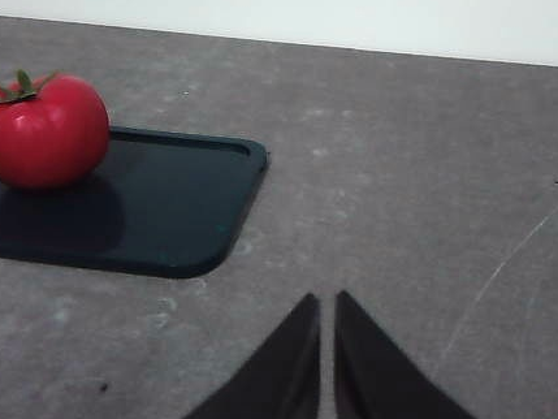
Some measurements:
Find the depth of point (350, 413).
=> 10.1 cm
Find the depth of point (65, 229).
=> 36.8 cm
Find the depth of point (156, 25).
=> 72.4 cm
Find the depth of point (373, 22).
=> 67.6 cm
